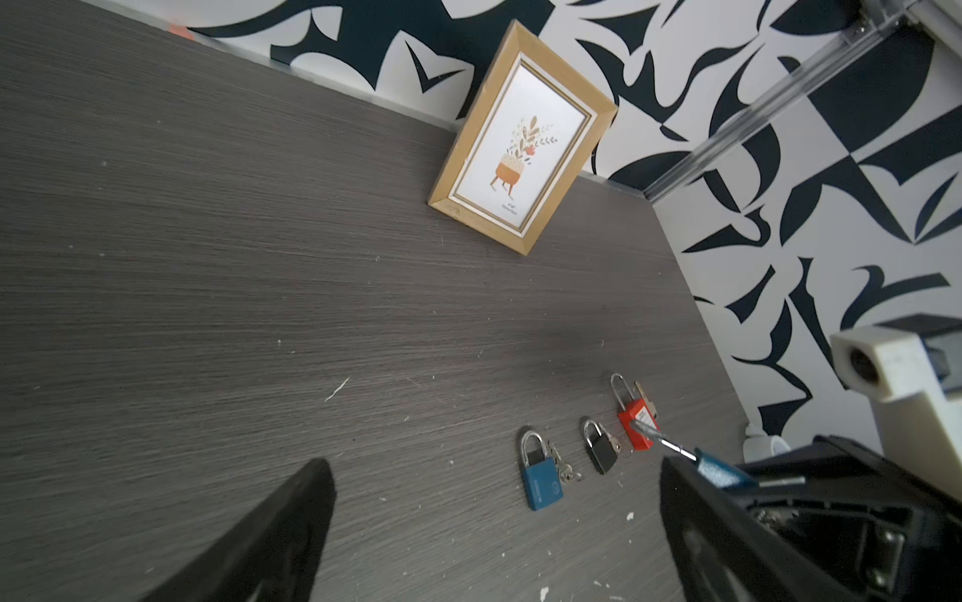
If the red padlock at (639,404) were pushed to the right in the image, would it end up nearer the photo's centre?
no
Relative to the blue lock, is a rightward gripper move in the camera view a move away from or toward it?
toward
